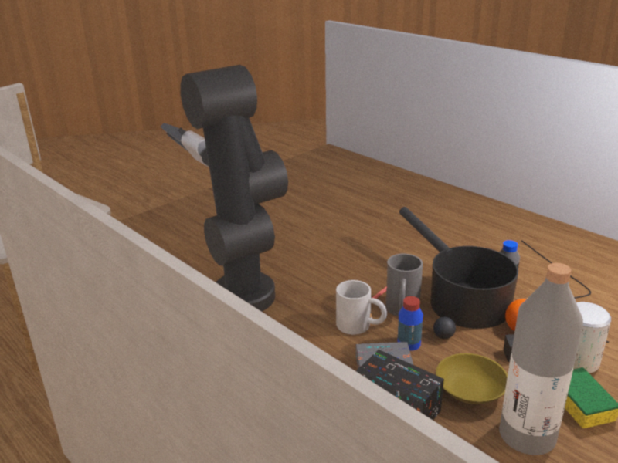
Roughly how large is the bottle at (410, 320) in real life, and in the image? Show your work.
Physical span ≈ 10.2 cm
Edges: (409, 348), (411, 296)
Span in the image = √((411 − 409)² + (348 − 296)²) = 52 px
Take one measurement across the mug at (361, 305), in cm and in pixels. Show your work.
Physical span ≈ 10.1 cm
Edges: (361, 282), (361, 332)
Span in the image = 332 − 282 = 50 px
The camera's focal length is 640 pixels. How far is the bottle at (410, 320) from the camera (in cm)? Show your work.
Distance from the camera = focal length × physical span ÷ span in the image = 640 × 10.2 ÷ 52 = 125.5 cm
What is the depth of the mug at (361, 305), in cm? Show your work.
Distance from the camera = focal length × physical span ÷ span in the image = 640 × 10.1 ÷ 50 = 129.3 cm
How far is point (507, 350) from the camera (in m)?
1.172
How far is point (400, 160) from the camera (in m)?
1.987
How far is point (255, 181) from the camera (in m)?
1.251
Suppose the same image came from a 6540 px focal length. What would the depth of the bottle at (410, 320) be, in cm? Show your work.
Distance from the camera = focal length × physical span ÷ span in the image = 6540 × 10.2 ÷ 52 = 1282.8 cm
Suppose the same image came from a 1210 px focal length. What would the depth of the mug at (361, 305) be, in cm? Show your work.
Distance from the camera = focal length × physical span ÷ span in the image = 1210 × 10.1 ÷ 50 = 244.4 cm
